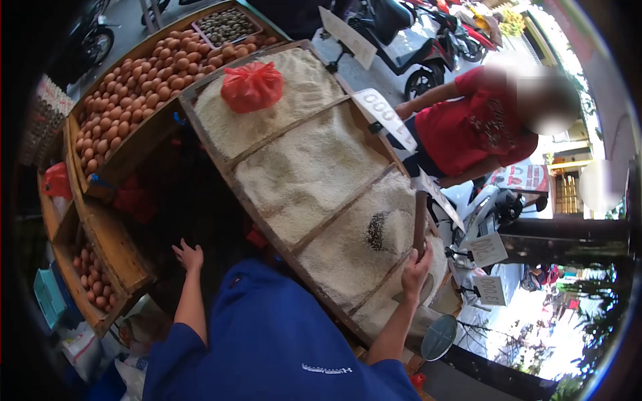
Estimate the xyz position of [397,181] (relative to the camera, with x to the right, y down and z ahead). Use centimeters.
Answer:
(24.4, -9.5, 69.9)

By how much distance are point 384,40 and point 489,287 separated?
203.2 cm

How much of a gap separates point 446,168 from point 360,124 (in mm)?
555

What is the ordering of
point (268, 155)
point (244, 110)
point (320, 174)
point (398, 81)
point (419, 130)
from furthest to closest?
point (398, 81) → point (419, 130) → point (320, 174) → point (268, 155) → point (244, 110)

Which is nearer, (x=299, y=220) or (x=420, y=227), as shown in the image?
(x=420, y=227)

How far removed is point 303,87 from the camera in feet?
1.934

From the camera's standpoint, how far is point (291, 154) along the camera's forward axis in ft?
1.948

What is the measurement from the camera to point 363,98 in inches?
19.20

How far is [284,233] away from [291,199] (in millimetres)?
105

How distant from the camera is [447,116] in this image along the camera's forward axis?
0.728 meters

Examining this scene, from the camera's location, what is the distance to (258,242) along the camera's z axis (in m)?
0.669

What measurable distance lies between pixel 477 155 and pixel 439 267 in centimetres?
52.2

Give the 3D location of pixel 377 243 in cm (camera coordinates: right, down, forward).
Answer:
(14.6, 10.5, 59.4)

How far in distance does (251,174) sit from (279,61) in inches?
16.12

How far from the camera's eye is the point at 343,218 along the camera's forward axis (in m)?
0.627

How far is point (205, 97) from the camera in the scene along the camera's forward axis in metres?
0.466

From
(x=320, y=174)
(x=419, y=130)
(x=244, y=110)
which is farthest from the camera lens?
(x=419, y=130)

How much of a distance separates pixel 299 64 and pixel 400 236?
0.659 meters

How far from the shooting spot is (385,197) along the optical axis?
0.687m

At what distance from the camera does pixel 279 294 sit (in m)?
0.422

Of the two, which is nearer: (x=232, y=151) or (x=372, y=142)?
(x=232, y=151)

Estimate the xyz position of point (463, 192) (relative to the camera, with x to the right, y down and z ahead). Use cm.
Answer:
(88.0, -10.1, 113.3)

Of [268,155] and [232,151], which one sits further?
[268,155]
